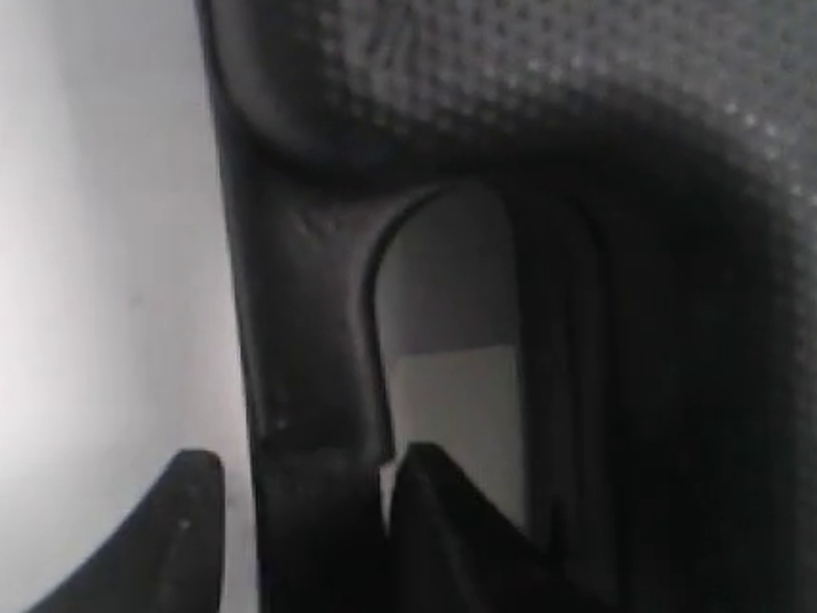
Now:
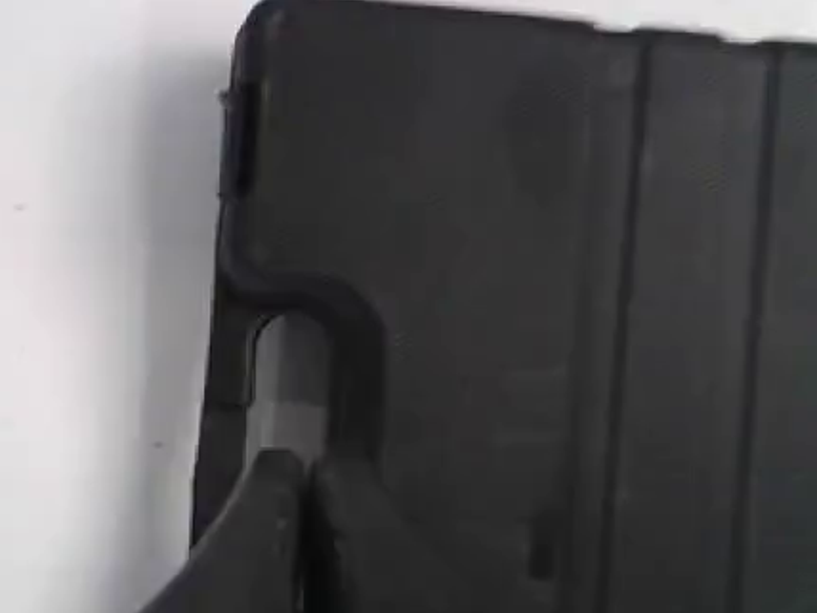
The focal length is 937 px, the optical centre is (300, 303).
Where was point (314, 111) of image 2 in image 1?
out of view
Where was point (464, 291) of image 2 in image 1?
out of view
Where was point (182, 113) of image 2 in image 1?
out of view
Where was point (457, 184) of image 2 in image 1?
out of view
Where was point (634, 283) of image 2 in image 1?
out of view
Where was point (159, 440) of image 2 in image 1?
out of view
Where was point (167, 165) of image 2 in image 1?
out of view
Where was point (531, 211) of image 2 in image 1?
out of view
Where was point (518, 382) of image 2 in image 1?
out of view
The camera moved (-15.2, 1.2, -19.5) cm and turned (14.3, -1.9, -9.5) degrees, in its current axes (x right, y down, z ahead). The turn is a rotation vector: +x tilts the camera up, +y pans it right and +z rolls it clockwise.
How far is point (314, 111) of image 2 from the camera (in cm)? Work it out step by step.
In image 1: out of view, so can't triangulate
Depth by eye ≈ 26.0 cm
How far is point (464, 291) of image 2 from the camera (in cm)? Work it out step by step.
In image 1: out of view, so can't triangulate
Depth by eye ≈ 26.4 cm
